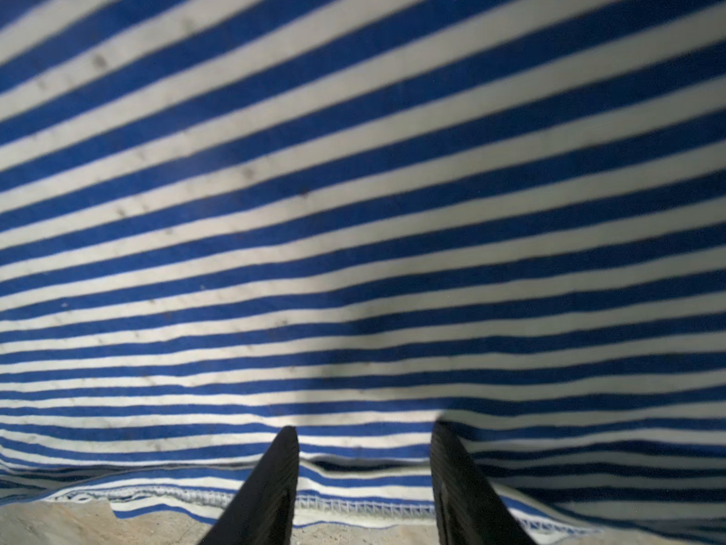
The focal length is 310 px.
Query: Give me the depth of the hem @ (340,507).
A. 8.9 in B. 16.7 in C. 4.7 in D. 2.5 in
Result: C. 4.7 in
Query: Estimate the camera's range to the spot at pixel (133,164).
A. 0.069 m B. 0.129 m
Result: A. 0.069 m
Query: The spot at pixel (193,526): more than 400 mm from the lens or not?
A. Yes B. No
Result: B. No
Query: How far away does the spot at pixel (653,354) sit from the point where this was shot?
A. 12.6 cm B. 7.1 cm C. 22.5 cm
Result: B. 7.1 cm
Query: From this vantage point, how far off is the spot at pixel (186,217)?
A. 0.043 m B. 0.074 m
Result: B. 0.074 m
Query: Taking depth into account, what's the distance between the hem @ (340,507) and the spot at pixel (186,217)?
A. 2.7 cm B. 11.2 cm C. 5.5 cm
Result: B. 11.2 cm
